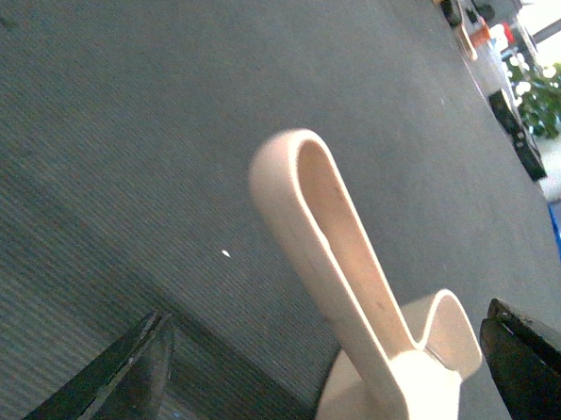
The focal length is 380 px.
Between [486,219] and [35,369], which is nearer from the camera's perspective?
[35,369]

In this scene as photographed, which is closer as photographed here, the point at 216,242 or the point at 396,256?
the point at 216,242

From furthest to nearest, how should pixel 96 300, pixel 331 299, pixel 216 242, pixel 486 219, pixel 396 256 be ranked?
pixel 486 219, pixel 396 256, pixel 216 242, pixel 96 300, pixel 331 299

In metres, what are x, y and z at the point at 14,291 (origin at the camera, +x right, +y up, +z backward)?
(-0.090, -0.028, -0.129)

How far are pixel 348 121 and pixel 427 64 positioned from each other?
0.46m

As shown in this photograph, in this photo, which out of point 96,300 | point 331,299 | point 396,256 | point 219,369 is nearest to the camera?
point 331,299

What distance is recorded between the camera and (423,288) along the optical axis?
0.34 m

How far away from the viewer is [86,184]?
16.2cm

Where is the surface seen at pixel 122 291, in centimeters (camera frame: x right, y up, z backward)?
(-6.4, -3.3, -15.5)

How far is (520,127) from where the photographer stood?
1178mm

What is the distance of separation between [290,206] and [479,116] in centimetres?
96.8

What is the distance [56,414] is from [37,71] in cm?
15.1

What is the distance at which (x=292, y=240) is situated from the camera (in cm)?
10.5

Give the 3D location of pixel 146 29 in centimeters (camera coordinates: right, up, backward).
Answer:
(-7.7, 10.4, -22.3)

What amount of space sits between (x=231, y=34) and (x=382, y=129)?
0.21 metres

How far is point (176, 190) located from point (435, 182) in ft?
1.28

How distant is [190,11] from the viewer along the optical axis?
0.26 meters

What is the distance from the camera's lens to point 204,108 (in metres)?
0.23

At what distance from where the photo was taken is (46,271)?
0.453 feet

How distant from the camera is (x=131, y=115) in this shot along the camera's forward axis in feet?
0.63

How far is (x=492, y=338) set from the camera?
9.5 cm

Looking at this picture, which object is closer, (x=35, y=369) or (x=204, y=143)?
(x=35, y=369)

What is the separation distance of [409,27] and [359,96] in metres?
0.43
